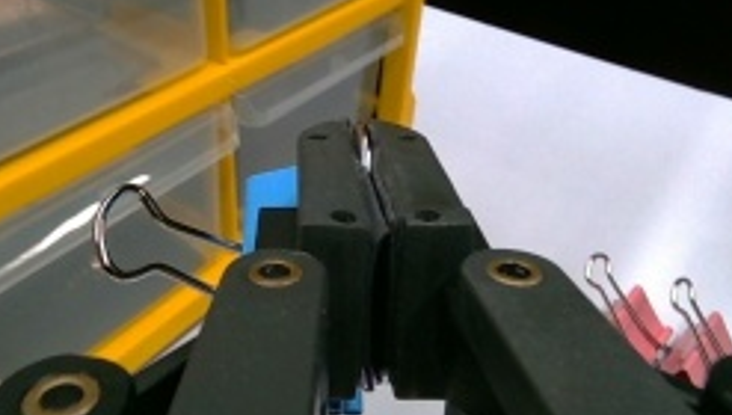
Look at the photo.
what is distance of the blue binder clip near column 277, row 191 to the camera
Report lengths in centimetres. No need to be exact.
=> 12
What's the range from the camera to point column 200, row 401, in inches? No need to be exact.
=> 2
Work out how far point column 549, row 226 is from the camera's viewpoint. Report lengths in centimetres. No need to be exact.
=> 37
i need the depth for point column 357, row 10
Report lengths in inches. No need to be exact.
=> 11
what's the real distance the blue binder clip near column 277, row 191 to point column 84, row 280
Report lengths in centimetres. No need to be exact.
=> 14
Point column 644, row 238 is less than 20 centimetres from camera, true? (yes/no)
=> No.
